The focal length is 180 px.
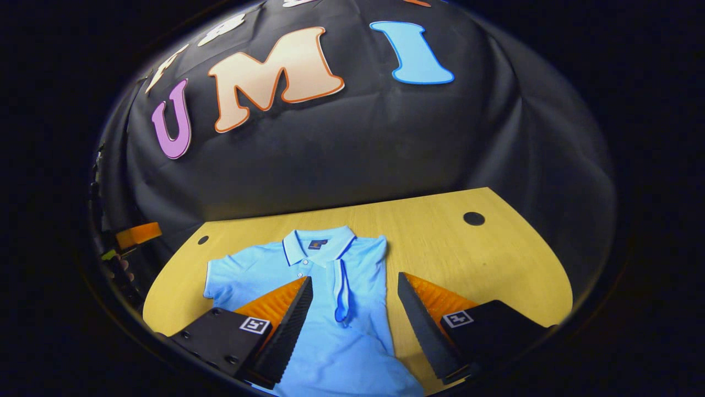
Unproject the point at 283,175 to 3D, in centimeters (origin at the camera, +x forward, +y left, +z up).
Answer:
(42.6, 17.9, 7.9)

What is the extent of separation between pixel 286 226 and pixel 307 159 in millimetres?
207

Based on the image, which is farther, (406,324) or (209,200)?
(209,200)

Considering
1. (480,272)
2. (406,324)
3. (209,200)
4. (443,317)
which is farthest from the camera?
(209,200)

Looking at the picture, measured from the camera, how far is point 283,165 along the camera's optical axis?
0.409 metres

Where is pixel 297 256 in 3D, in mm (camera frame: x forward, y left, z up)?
(330, 113, -124)

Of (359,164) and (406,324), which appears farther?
(359,164)

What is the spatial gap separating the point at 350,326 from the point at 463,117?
1.834ft

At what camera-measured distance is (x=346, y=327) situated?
7.24 inches

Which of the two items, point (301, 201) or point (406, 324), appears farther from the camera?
point (301, 201)

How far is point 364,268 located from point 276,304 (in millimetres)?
209

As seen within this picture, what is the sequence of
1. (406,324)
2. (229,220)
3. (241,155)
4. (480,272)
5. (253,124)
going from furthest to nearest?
(229,220)
(241,155)
(253,124)
(480,272)
(406,324)

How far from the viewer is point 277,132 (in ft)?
1.179

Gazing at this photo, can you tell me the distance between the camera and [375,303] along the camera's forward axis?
0.216 m

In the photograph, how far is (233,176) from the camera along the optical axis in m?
0.421

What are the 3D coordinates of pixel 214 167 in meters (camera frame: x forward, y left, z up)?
(0.400, 0.417, 0.121)

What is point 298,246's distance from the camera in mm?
355

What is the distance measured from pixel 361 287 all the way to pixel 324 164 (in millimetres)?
315

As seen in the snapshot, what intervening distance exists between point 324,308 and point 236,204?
1.503ft

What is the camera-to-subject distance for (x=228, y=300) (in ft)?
0.760

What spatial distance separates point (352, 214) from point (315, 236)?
0.376 feet

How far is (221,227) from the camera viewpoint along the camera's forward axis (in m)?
0.484

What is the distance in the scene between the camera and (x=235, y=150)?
0.376 m
